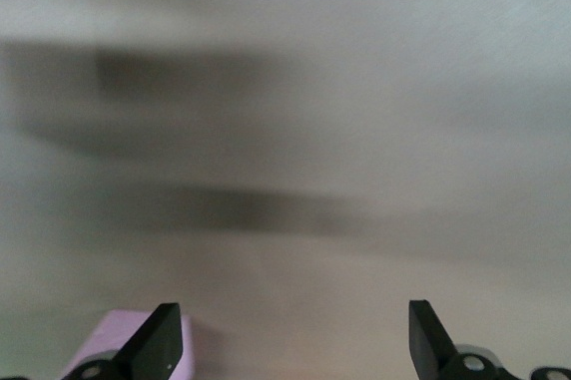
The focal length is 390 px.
Input: Work out how much the end effector should move sideways and vertically to point at the pink cube at <115, 338>. Use inches.
Output: 5.4 inches to the left, 3.1 inches down
Input: Ignoring left-right and up-down, how far ahead of the fingers along the gripper's pointing direction is the pink cube at <115, 338>? Use inches.
Output: Approx. 4.2 inches
